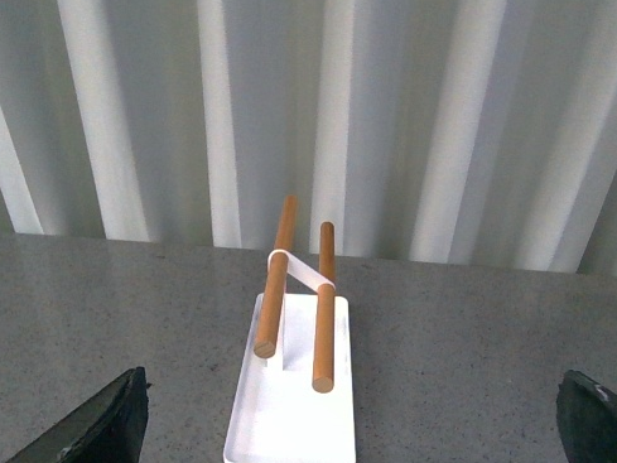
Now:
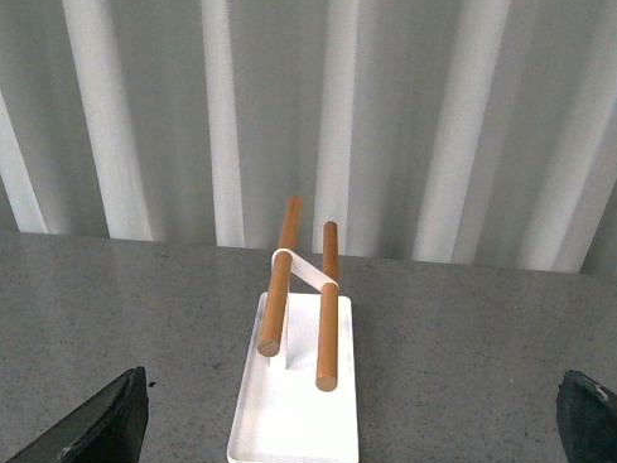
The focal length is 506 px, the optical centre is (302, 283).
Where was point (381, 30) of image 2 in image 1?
[378, 30]
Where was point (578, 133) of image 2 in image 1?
[575, 132]
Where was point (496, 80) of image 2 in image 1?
[493, 80]
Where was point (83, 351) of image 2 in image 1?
[79, 352]
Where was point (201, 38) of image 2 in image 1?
[197, 38]
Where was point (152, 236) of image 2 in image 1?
[148, 237]
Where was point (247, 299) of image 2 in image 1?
[244, 300]
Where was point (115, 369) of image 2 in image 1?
[111, 370]
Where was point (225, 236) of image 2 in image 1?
[221, 237]
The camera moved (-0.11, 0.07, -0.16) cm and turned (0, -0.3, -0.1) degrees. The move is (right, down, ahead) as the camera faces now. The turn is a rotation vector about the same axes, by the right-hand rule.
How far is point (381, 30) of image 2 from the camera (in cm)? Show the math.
Same point in image 1: (378, 30)
Lens distortion: small
Without the rotation = (378, 30) rotated by (0, 0.3, 0.1) degrees = (381, 30)
Shift in x = 381 - 381 = 0 px, too small to triangulate
Depth ≈ 55.3 cm
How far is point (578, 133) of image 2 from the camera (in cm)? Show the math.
Same point in image 1: (575, 132)
Lens distortion: small
Without the rotation = (575, 132) rotated by (0, 0.3, 0.1) degrees = (579, 132)
Shift in x = 579 - 578 = 1 px, too small to triangulate
Depth ≈ 61.3 cm
